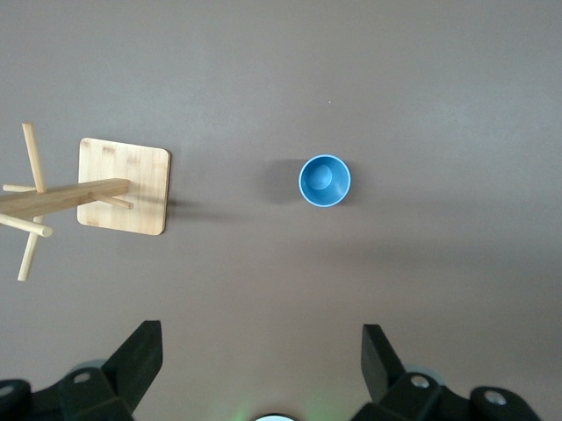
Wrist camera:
Check whether the spot at (500, 373) lies at a greater depth than the rack at (61, 197).
[a] Yes
[b] No
Answer: [a] Yes
From the viewpoint of this shot, is the cup at (325, 181) under 10 in away?
[a] No
[b] Yes
Answer: [a] No
Estimate the camera's range to the spot at (518, 220).
[a] 228.6 in
[b] 109.1 in
[c] 52.1 in
[d] 24.9 in
Answer: [d] 24.9 in
Looking at this photo, what's the depth of the spot at (30, 119)?
[a] 24.0 in
[b] 40.7 in
Answer: [a] 24.0 in
